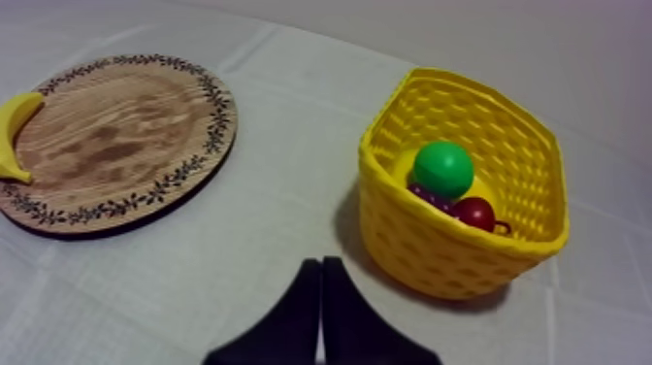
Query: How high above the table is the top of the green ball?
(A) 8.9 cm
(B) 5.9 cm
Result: (B)
